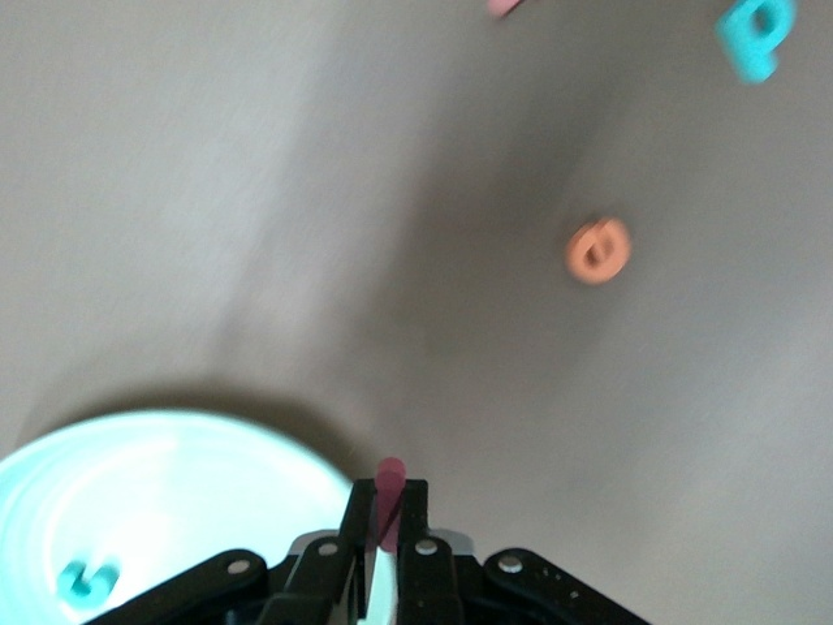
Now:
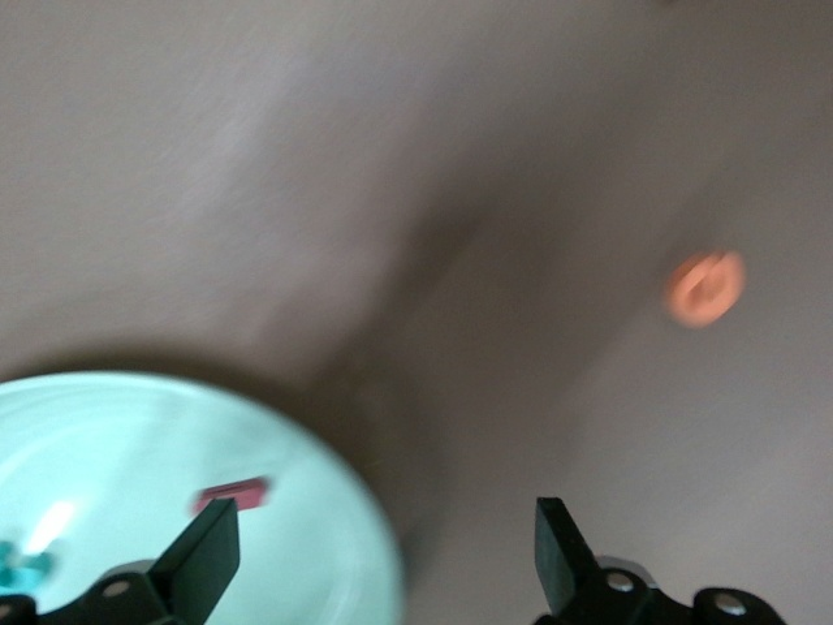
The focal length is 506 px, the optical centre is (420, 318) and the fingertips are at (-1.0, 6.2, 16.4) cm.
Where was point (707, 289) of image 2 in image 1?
[598, 253]
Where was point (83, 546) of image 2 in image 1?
[137, 556]
